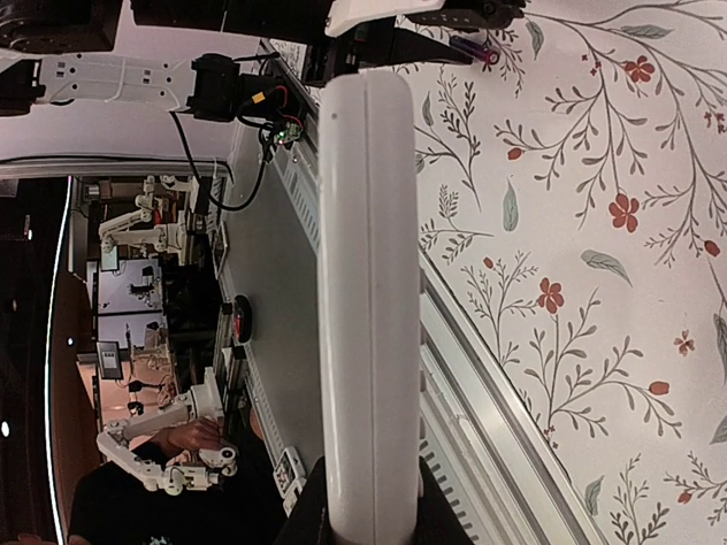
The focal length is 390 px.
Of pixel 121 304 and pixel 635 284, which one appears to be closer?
pixel 635 284

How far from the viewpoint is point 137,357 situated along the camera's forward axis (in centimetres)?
296.4

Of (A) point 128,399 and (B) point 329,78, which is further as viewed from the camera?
(A) point 128,399

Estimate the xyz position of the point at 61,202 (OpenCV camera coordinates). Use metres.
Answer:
(-3.762, -0.863, 3.847)

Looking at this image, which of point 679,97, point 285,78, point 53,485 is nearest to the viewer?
point 679,97

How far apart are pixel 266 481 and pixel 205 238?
0.869 metres

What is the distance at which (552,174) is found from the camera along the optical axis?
196mm

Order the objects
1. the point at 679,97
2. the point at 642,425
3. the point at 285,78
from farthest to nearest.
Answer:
the point at 285,78 > the point at 642,425 > the point at 679,97

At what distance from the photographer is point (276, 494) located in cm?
75.0

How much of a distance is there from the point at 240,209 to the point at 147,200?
0.658 m

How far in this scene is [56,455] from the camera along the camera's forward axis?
117.28 inches

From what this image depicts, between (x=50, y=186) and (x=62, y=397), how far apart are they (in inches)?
98.65

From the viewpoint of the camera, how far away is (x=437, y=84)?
0.873ft

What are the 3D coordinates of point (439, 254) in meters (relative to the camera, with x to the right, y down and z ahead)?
(0.054, -0.013, 0.277)

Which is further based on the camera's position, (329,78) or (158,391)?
(158,391)

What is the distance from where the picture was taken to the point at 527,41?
19.7 centimetres

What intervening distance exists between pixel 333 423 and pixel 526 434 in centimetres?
20.1

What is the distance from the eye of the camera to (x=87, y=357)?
2.989 meters

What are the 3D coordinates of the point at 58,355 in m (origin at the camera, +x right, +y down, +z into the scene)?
(-3.379, 0.922, 3.374)

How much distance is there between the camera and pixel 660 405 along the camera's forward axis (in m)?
0.144

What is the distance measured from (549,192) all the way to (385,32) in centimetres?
12.3

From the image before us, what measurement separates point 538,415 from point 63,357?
477.5cm

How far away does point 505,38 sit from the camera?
8.26 inches
